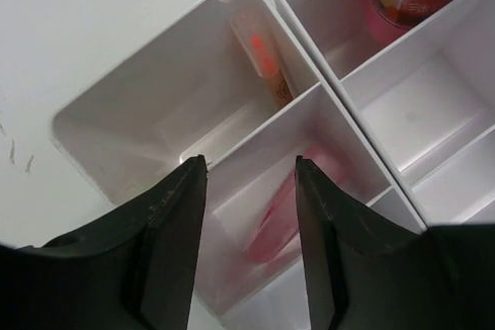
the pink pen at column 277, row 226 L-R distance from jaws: 1.4 cm to the right
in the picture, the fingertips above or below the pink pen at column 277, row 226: above
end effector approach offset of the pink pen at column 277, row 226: 2.7 cm
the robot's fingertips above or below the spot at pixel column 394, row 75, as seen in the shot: below
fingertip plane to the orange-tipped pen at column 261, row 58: 5.6 cm
